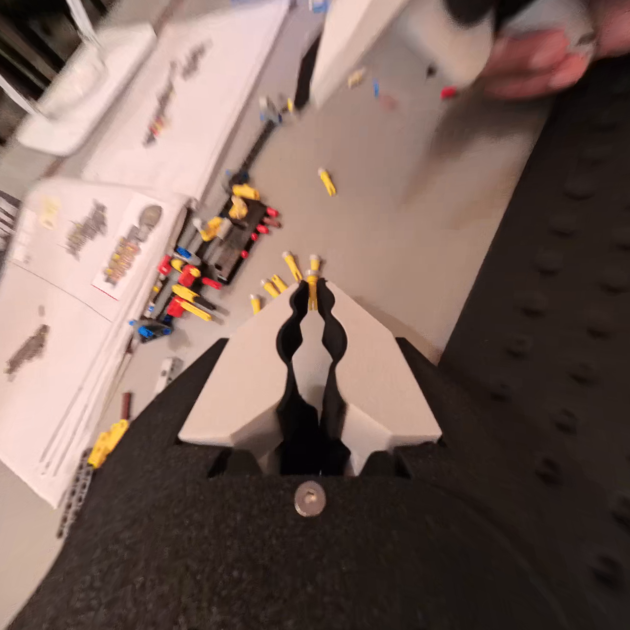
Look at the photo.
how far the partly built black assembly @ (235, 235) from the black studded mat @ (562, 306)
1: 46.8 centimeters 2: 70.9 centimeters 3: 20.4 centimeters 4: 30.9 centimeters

3

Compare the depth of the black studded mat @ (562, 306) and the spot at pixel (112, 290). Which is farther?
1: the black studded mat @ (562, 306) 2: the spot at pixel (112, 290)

2

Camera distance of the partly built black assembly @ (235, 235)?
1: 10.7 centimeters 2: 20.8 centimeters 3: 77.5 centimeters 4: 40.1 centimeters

2

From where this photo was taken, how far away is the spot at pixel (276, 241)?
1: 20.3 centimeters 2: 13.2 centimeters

1

